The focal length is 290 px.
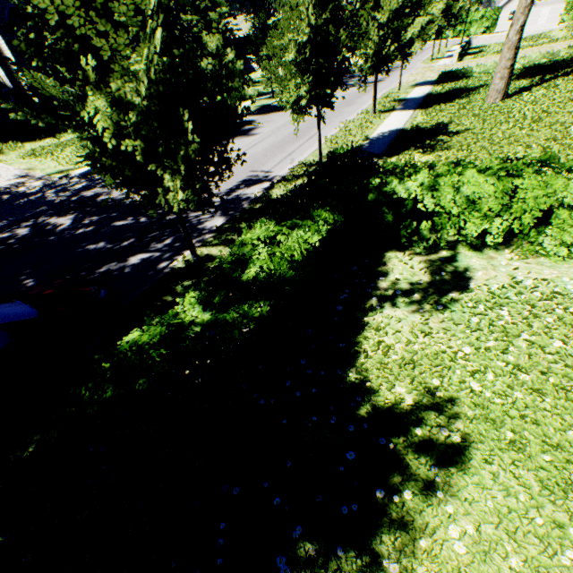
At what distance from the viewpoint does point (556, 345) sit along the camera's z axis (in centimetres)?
388

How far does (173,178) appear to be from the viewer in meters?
4.40

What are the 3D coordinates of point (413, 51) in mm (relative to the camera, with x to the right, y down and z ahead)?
(8319, -15432, 18812)

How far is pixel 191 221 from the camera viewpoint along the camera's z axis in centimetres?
942

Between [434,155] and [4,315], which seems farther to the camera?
[434,155]

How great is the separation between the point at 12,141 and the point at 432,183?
28013 millimetres

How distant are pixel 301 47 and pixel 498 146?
24.1ft

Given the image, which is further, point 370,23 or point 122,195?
point 370,23

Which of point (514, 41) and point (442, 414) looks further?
point (514, 41)

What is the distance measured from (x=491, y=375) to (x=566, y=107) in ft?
44.5

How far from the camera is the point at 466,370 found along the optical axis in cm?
390

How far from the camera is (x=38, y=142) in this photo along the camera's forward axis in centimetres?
2022

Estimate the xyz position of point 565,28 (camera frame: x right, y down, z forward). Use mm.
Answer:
(30633, -28371, 31469)

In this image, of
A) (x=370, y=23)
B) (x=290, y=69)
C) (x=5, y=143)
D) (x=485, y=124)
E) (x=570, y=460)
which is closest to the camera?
(x=570, y=460)

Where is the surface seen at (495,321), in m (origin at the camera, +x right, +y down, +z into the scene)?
(3.22, 0.54, 4.41)

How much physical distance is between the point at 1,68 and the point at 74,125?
25.6 metres

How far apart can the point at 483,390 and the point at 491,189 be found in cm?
350

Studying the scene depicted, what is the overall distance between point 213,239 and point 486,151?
9.59 meters

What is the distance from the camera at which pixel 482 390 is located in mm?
3602

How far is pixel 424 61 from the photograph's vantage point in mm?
32531

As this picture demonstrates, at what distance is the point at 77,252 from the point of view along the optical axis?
8.79 meters

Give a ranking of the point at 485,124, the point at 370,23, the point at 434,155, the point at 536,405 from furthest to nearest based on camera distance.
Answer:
the point at 370,23 > the point at 485,124 > the point at 434,155 > the point at 536,405

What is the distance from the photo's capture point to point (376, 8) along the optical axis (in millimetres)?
13836
